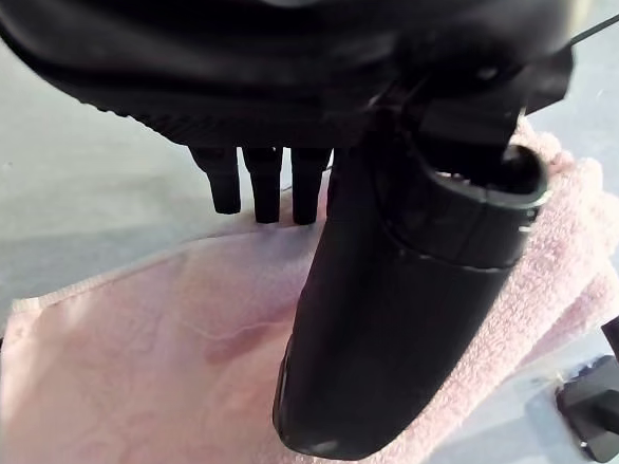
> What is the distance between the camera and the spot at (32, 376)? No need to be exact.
The spot at (32, 376) sits about 0.18 metres away.
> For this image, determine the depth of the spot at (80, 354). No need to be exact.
Estimated at 0.18 metres.
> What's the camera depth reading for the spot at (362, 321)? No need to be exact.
0.06 metres or so.
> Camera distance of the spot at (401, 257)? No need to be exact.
0.05 metres or so.
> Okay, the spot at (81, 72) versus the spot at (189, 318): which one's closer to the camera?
The spot at (81, 72) is in front.
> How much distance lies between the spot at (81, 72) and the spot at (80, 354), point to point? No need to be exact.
Close to 0.18 metres.
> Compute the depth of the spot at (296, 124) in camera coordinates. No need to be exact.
I'd estimate 0.06 metres.
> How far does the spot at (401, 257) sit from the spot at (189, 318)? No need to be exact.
roughly 0.15 metres
